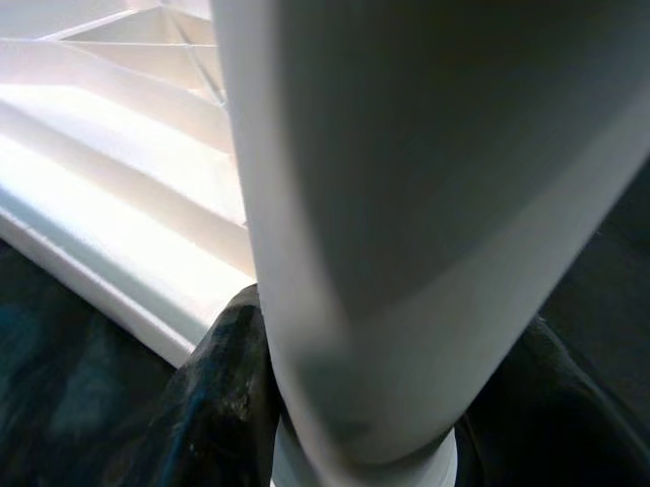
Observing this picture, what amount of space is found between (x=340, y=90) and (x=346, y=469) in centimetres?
5.7

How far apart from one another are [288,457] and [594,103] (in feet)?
0.219

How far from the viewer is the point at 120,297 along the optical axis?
14.2cm

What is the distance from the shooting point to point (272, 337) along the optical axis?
0.064m

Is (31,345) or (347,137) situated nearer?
(347,137)

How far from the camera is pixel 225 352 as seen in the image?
0.062 metres

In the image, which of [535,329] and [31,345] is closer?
[535,329]

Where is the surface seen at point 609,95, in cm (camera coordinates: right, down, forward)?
(2.9, -1.4, 4.1)

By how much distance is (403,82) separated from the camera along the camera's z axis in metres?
0.042

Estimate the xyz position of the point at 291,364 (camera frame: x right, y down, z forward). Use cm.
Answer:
(-0.5, 1.9, 6.2)

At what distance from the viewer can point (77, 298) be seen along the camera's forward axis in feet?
0.493

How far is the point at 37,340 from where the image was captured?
0.142 meters

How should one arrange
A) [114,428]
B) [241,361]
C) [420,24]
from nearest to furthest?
1. [420,24]
2. [241,361]
3. [114,428]

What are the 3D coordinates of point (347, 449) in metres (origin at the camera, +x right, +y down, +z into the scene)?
(0.003, 0.032, 0.062)

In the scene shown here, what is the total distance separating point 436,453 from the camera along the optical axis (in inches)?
2.60

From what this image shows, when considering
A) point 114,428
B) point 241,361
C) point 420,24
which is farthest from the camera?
point 114,428

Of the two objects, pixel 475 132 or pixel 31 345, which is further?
pixel 31 345

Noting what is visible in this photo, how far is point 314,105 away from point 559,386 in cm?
5.1

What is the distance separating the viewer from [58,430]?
127mm

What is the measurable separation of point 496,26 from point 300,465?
68mm

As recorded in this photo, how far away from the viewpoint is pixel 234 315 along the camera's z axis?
0.229 ft

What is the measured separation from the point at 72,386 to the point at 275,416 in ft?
0.343

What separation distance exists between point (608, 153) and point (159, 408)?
0.068m
